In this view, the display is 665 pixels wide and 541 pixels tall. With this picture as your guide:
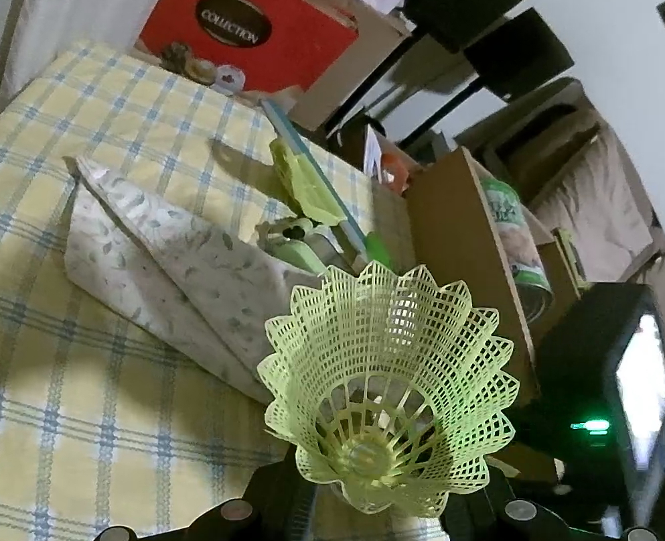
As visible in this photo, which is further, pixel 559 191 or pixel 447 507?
pixel 559 191

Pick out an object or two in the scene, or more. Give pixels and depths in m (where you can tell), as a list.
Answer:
- red box (240, 33): 0.514 m
- yellow checked table (13, 365)
- lime-green plastic shuttlecock (391, 391): 0.104 m
- floral cloth bag (167, 271): 0.216 m

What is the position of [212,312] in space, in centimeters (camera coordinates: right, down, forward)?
(-6.6, 2.2, 22.0)

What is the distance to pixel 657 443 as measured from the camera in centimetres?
14.1

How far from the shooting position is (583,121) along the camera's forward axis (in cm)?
94.7

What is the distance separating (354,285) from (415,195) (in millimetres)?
372

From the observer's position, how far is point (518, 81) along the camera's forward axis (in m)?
0.856

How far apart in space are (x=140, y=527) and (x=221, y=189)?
225 millimetres

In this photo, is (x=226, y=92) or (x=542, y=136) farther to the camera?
(x=542, y=136)

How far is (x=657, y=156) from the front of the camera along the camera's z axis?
43.70 inches

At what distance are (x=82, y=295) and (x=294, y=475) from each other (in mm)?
168

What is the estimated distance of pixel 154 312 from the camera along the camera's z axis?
206 millimetres

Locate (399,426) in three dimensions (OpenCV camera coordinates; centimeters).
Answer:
(1.7, 4.0, 10.1)

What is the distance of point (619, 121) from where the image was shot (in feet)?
3.444

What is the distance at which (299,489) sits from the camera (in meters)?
0.080

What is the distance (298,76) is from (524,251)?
42.7cm

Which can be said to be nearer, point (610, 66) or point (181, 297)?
point (181, 297)

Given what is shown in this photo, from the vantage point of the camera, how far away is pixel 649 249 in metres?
1.198
